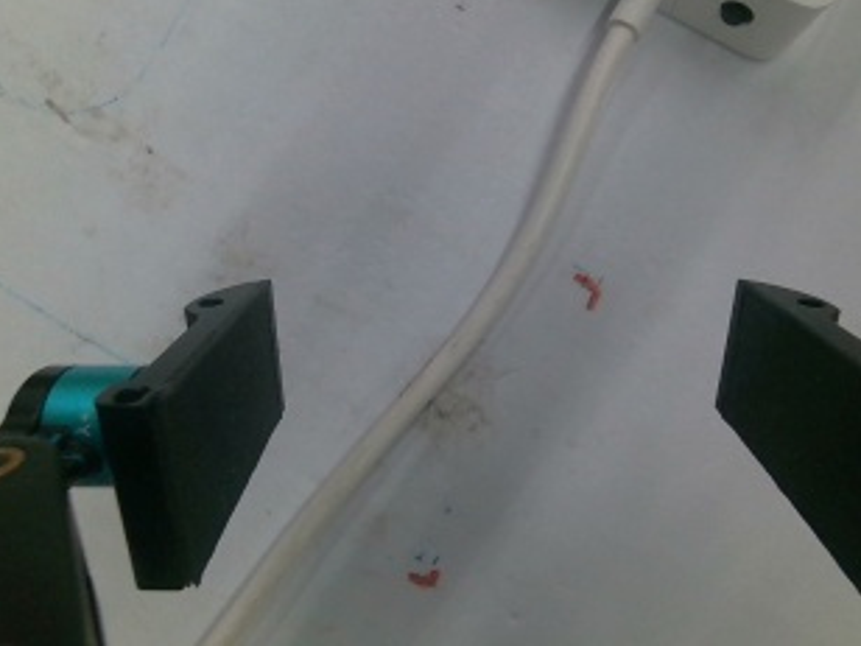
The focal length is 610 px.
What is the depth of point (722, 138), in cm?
17.7
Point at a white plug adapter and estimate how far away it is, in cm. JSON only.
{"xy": [750, 9], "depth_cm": 15.9}
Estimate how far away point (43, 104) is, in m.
0.189
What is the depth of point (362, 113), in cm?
18.3
